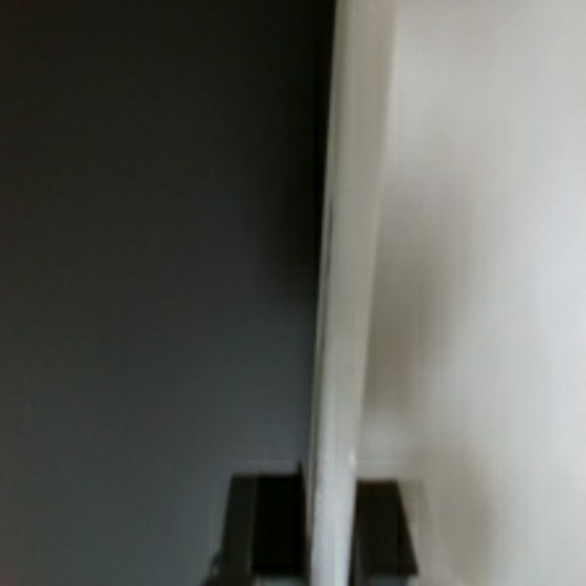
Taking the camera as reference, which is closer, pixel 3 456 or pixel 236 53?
pixel 236 53

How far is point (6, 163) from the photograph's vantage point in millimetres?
111

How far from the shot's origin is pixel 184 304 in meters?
0.115

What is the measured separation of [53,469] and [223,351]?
0.201 ft

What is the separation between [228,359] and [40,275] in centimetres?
5.5

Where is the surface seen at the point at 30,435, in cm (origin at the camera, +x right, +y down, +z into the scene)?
(-8.3, 2.6, 12.8)

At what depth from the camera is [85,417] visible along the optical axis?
0.126 m

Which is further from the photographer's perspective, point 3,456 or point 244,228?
point 3,456

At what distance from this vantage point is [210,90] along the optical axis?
10.3 cm

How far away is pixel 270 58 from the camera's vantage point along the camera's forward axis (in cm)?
10.1

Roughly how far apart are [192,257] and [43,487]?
6.9 centimetres

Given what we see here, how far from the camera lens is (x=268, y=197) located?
10.8cm

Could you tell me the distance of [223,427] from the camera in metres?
0.122

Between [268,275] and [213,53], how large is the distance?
35 millimetres

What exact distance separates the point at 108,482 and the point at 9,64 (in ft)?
0.237

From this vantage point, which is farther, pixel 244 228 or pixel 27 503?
pixel 27 503

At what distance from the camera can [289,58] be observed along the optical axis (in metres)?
0.101

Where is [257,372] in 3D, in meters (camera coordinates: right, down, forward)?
(-0.011, 0.014, 0.118)

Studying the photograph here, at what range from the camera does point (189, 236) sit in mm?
111

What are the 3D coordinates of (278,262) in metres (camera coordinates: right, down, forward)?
(-0.005, -0.004, 0.111)
